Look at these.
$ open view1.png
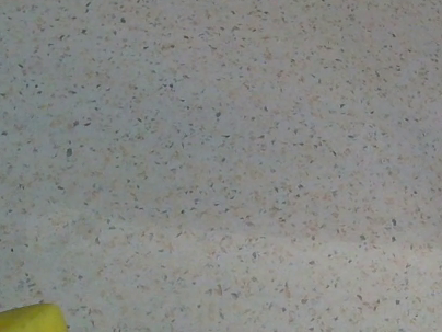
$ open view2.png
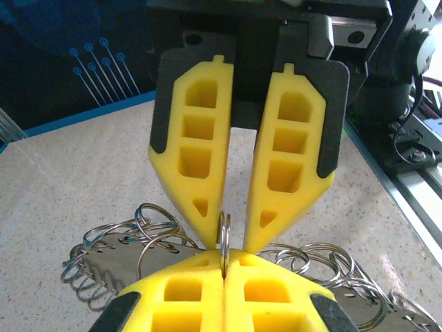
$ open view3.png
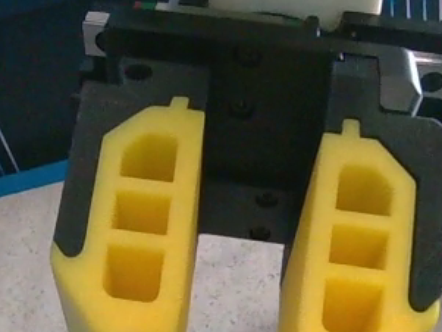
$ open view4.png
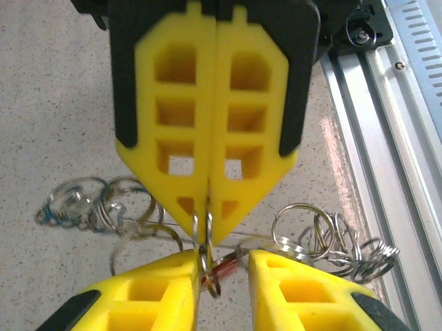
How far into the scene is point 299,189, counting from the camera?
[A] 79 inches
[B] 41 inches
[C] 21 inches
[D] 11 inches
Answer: [D] 11 inches
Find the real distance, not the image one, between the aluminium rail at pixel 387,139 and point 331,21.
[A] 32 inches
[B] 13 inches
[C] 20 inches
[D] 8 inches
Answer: [D] 8 inches
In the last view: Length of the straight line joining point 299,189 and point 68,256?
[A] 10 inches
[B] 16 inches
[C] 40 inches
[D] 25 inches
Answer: [A] 10 inches
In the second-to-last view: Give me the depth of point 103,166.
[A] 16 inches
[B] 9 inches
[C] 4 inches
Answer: [C] 4 inches
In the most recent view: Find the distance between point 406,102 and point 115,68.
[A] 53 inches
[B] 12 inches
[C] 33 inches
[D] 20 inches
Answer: [B] 12 inches
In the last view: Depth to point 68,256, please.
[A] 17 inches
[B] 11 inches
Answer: [B] 11 inches
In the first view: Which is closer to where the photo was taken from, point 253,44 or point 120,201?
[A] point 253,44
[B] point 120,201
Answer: [B] point 120,201
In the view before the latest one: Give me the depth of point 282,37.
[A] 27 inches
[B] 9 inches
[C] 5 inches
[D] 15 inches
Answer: [C] 5 inches
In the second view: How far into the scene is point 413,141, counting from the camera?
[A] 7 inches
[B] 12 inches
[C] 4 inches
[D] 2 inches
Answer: [B] 12 inches
